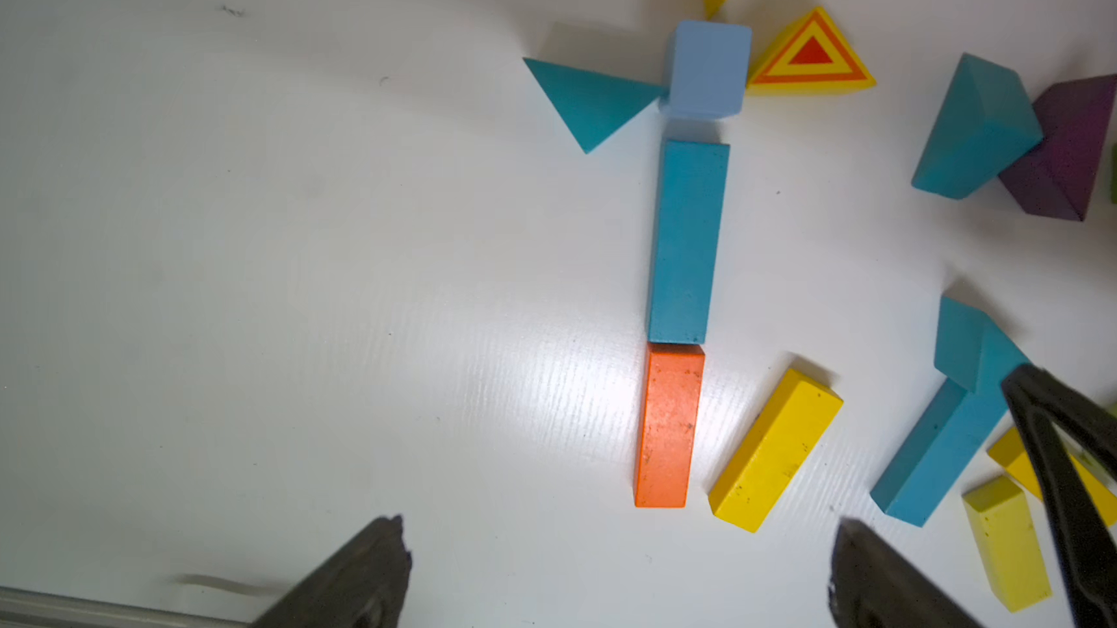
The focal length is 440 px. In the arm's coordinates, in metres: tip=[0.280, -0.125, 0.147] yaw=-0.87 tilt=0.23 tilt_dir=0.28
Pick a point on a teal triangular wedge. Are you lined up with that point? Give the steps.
Teal triangular wedge: at (596, 100)
Going straight down, the gripper lands at: (594, 325)
Error right in the image ≈ 0.001 m
Error up in the image ≈ 0.099 m
Image right, in the arm's axes = (cos(yaw), sin(yaw)) = (cos(-0.87), sin(-0.87)) = (0.645, -0.764)
Image up, in the arm's axes = (-sin(yaw), cos(yaw)) = (0.764, 0.645)
Move = error right · image right + error up · image up = 0.001 · (0.645, -0.764) + 0.099 · (0.764, 0.645) = (0.076, 0.063) m
New position = tip + move = (0.280, -0.125) + (0.076, 0.063) = (0.356, -0.062) m
Length of the move = √(0.076² + 0.063²) = 0.099 m
Lined up (within 0.02 m)? 0.099 ≥ 0.02, so no
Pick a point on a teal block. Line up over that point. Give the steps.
Teal block: at (986, 130)
Going straight down, the gripper lands at: (594, 325)
Error right in the image ≈ 0.168 m
Error up in the image ≈ 0.089 m
Image right, in the arm's axes = (cos(yaw), sin(yaw)) = (cos(-0.87), sin(-0.87)) = (0.645, -0.764)
Image up, in the arm's axes = (-sin(yaw), cos(yaw)) = (0.764, 0.645)
Move = error right · image right + error up · image up = 0.168 · (0.645, -0.764) + 0.089 · (0.764, 0.645) = (0.176, -0.071) m
New position = tip + move = (0.280, -0.125) + (0.176, -0.071) = (0.456, -0.196) m
Length of the move = √(0.176² + (-0.071)²) = 0.190 m
Lined up already (within 0.02 m)? 0.190 ≥ 0.02, so no
